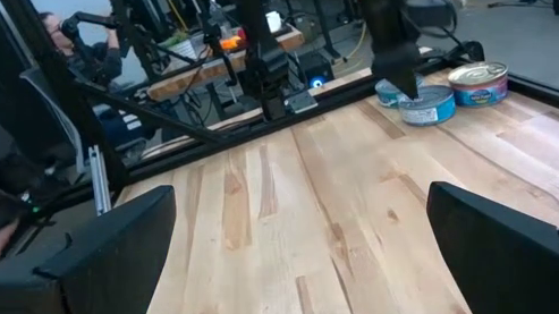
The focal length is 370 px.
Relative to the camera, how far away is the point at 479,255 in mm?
87

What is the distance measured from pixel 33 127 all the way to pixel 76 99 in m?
3.286

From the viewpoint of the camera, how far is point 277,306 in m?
0.375

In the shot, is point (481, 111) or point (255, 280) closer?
point (255, 280)

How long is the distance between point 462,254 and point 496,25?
4122mm

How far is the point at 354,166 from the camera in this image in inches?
21.74

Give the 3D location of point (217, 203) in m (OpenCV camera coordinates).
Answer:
(-0.099, 0.073, 0.591)

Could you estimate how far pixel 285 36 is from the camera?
1721 millimetres

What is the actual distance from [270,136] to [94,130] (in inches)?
13.72

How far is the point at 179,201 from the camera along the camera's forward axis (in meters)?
0.644

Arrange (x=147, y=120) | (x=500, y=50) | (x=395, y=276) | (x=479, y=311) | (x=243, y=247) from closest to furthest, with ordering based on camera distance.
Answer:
(x=479, y=311) → (x=395, y=276) → (x=243, y=247) → (x=147, y=120) → (x=500, y=50)

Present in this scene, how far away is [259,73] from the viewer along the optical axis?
2.287 feet

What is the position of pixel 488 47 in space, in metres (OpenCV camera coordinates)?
(1.742, -0.919, 3.056)

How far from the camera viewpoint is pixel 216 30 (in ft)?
6.092

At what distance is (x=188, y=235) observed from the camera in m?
0.540

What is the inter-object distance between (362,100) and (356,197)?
1.063ft

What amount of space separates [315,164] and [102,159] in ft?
1.448

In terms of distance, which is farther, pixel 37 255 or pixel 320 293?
pixel 320 293

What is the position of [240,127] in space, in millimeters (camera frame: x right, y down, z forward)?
(-85, -66, 819)

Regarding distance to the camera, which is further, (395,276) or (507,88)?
(507,88)

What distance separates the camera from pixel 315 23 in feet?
14.704

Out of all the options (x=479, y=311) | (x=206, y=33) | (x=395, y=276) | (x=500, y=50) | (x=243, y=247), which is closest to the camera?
(x=479, y=311)

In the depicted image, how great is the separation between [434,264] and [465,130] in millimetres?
254
